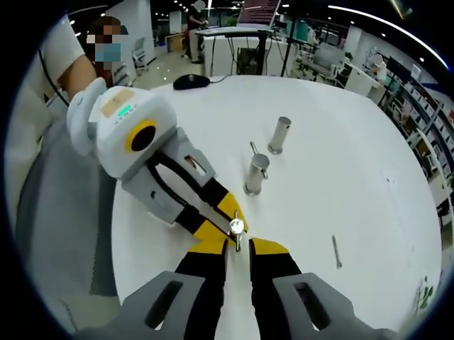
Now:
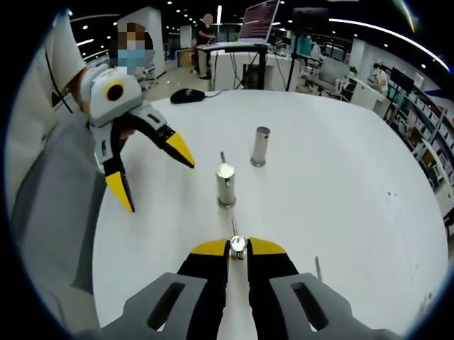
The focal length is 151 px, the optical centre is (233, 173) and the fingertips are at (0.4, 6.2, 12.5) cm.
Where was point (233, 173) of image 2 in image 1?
[268, 164]
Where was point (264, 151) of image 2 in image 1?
[283, 139]
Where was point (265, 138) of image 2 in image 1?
[286, 128]
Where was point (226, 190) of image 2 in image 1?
[258, 179]
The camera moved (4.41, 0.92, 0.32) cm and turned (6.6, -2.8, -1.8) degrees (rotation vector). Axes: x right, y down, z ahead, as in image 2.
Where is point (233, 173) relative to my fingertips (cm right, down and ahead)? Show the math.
Match in image 1: (268, 164)
Lens distortion: small
With the camera's turn undone = (268, 164) rotated by (-6.6, 2.8, 1.8) degrees = (276, 183)
Disparity in x = 276 - 233 = 43 px
Pixels from centre = 276 - 233 = 43 px
Depth = (focal length * move right - pixels from centre * move ahead) / disparity = (151 * 4.41 - 43 * 0.32) / 43 = (665.91 - 13.76) / 43 = 652.15 / 43 = 15.2 cm
Right of the camera = (x - centre x) * depth / focal length = (233 - 233) * 15.2 / 151 = 0.0 cm
Down from the camera = (y - centre y) * depth / focal length = (173 - 173) * 15.2 / 151 = 0.0 cm
Offset = (right, down, depth) - fingertips = (0.0, 0.0, 15.2) - (0.4, 6.2, 12.5) = (-0.4, -6.2, 2.7) cm
Is that point where the fingertips would close? no
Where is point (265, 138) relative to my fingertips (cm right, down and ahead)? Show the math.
Match in image 1: (286, 128)
Lens distortion: too large to triangulate
Estimated depth ≈ 20.3 cm
Right of the camera = (x - centre x) * depth / focal length = (265 - 233) * 20.3 / 151 = 4.3 cm
Down from the camera = (y - centre y) * depth / focal length = (138 - 173) * 20.3 / 151 = -4.7 cm
Offset = (right, down, depth) - fingertips = (4.3, -4.7, 20.3) - (0.4, 6.2, 12.5) = (3.9, -10.9, 7.8) cm
Is that point where the fingertips would close? no
